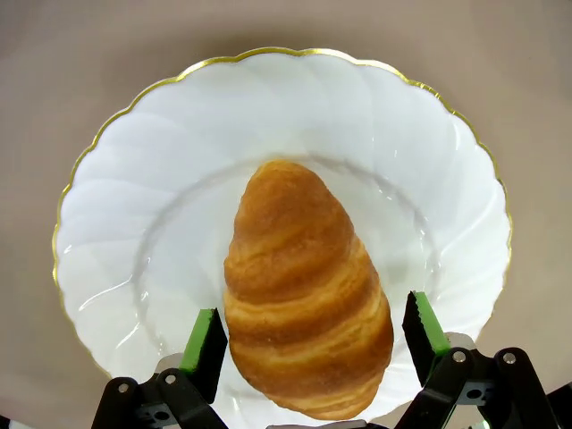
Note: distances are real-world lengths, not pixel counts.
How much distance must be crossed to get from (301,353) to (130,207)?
8.4 centimetres

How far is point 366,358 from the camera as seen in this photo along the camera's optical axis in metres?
0.112

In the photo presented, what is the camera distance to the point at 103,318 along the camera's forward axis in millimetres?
137

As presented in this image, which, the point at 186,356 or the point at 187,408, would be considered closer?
the point at 187,408

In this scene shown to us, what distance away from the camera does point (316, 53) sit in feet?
0.308

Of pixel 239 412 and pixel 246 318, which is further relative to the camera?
pixel 239 412

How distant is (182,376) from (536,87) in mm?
194

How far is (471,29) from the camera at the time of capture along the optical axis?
10.3cm

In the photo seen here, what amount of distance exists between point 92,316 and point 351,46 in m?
0.166

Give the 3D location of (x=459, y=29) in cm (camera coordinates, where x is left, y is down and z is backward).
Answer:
(-7.0, -7.7, -10.3)

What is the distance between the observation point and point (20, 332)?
0.154 meters

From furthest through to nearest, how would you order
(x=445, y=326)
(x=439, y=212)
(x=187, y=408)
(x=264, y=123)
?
(x=445, y=326)
(x=439, y=212)
(x=264, y=123)
(x=187, y=408)

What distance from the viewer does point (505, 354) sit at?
0.285ft

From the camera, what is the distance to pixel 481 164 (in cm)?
11.4

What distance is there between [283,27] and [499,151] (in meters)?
0.110

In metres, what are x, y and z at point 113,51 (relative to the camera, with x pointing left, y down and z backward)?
(0.064, -0.062, -0.097)

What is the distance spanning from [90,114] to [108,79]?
0.63 inches

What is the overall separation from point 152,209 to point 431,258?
12.1 cm

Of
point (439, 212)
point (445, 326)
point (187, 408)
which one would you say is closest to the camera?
point (187, 408)

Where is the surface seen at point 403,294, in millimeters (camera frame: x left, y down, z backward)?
(-57, 36, -148)

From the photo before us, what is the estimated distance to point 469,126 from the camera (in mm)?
107

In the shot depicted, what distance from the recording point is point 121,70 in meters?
0.101

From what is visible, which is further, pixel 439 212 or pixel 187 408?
pixel 439 212
